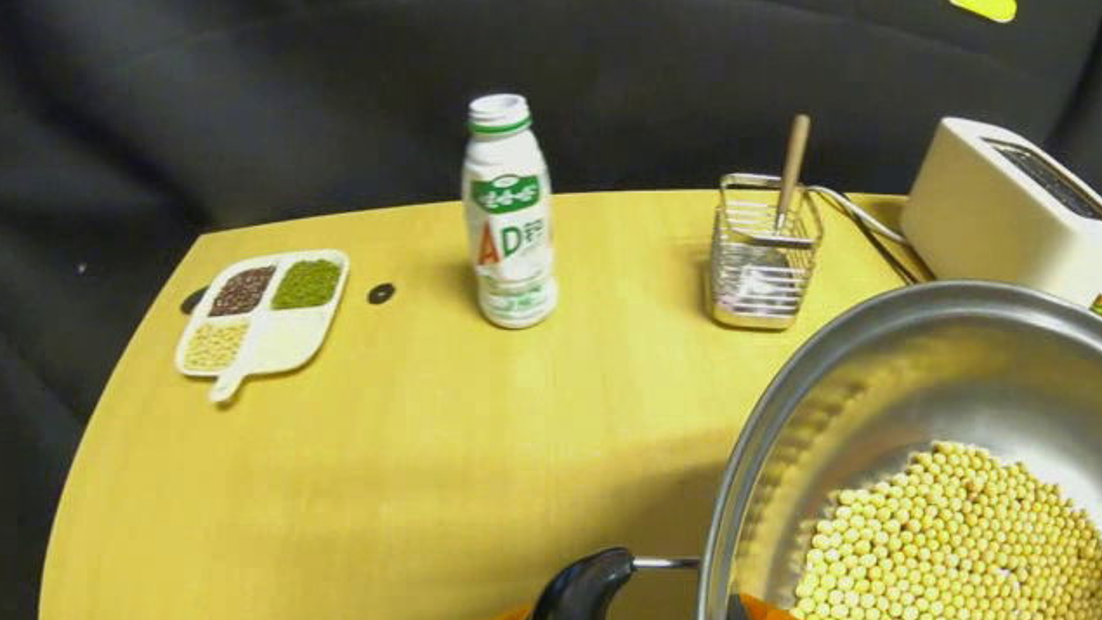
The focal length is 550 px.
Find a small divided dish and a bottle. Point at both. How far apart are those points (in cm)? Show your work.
Small divided dish: pixel (247, 339), depth ≈ 39.4 cm
Bottle: pixel (500, 178), depth ≈ 33.7 cm
Gap in the image plane ≈ 26.8 cm
Depth gap = 39.4 - 33.7 = 5.7 cm
Total distance = √(gap in the image plane² + depth gap²) = √(26.8² + 5.7²) = 27.4 cm
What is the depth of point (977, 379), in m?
0.209
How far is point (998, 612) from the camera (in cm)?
16.6
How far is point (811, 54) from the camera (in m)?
0.569
